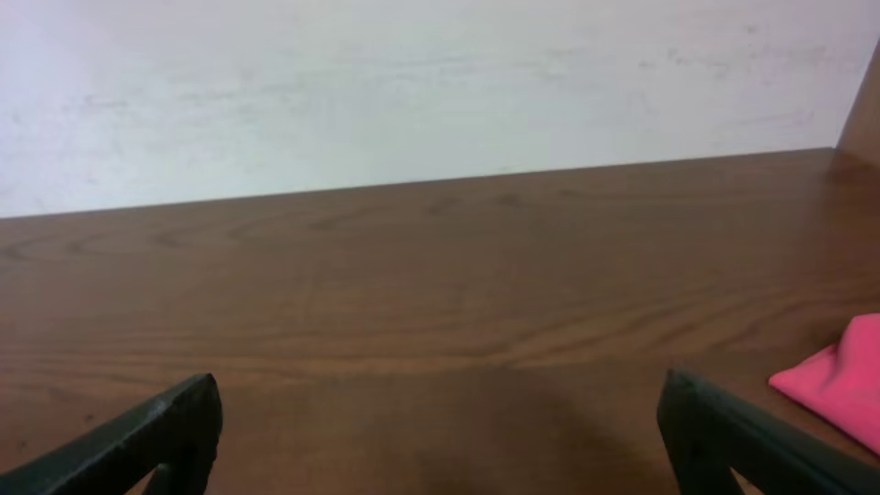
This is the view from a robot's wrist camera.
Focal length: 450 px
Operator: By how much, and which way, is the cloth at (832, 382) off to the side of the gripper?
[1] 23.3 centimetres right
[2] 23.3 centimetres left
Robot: [1]
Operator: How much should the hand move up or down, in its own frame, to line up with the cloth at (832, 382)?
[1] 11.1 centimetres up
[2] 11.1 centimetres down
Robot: [2]
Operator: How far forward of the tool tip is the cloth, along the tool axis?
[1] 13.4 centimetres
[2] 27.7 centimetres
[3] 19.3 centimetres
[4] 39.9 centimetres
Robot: [1]
